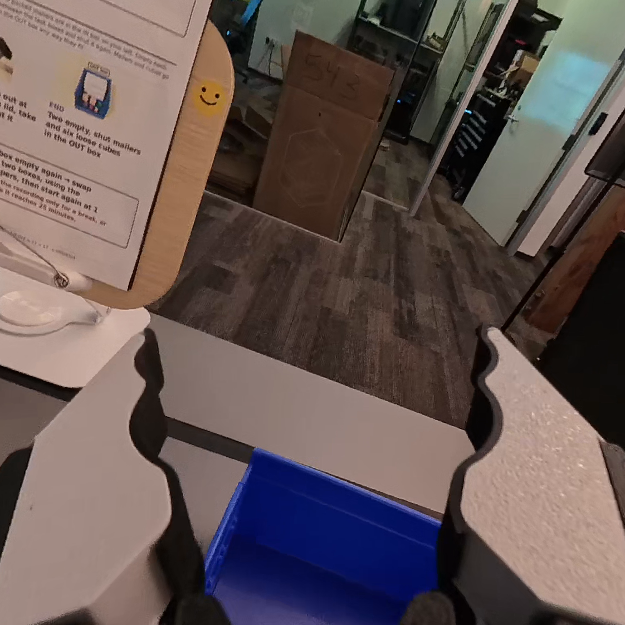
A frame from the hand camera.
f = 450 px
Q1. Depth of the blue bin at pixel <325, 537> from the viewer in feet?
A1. 1.2 ft

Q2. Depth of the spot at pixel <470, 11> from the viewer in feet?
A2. 13.6 ft

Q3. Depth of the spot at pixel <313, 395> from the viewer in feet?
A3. 1.9 ft

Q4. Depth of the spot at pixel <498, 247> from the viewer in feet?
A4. 13.5 ft

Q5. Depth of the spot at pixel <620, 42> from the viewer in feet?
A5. 11.1 ft

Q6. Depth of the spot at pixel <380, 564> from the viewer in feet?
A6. 1.2 ft

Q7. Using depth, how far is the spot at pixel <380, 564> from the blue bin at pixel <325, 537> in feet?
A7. 0.2 ft

